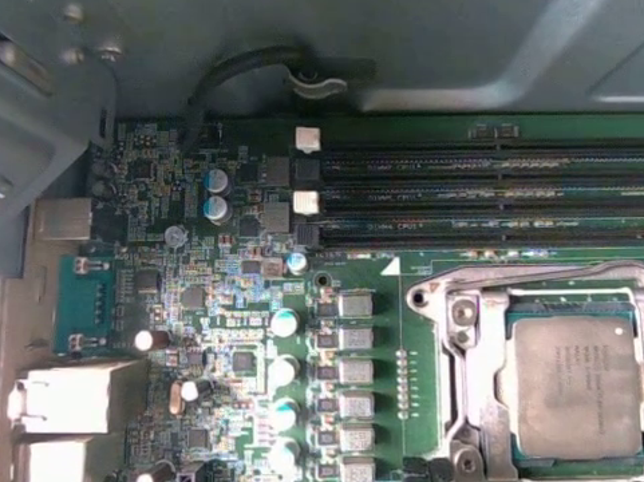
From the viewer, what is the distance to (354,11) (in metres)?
0.127

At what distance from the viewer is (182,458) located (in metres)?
0.174

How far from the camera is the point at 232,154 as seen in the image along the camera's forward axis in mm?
184

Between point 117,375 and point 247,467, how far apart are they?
0.052 meters

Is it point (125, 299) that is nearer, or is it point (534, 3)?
point (534, 3)

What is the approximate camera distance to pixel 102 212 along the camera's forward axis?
0.168 meters

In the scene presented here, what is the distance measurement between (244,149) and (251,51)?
0.048 meters

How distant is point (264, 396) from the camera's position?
0.175 meters

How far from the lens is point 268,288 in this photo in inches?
7.03

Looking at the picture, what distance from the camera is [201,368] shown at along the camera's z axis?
177mm

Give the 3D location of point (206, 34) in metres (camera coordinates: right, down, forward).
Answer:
(-0.029, -0.053, 0.134)

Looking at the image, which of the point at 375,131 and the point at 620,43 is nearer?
the point at 620,43

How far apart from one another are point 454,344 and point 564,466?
0.051 m

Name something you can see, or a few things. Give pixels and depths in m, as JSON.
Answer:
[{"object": "green circuit board", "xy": [243, 297], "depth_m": 0.179}]

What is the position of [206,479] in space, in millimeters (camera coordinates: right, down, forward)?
(-36, 75, 171)

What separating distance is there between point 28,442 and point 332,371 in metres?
0.088

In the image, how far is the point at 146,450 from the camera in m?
0.175

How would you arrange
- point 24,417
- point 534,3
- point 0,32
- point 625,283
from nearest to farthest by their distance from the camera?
point 0,32 → point 534,3 → point 24,417 → point 625,283
